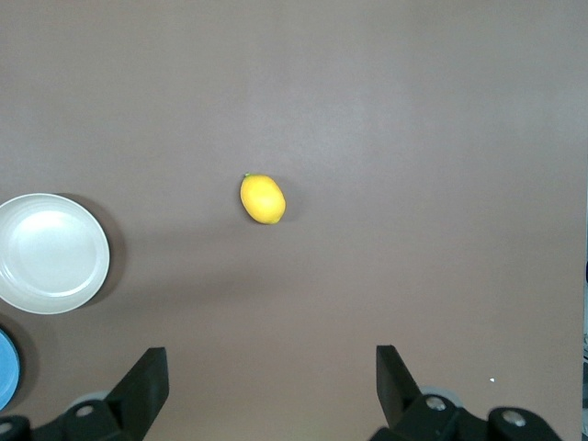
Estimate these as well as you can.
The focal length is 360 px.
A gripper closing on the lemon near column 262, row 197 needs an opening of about 7 cm.
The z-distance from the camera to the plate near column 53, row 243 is 58 cm.
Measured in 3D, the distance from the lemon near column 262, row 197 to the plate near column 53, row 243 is 35 cm.
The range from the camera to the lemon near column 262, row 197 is 55 cm.
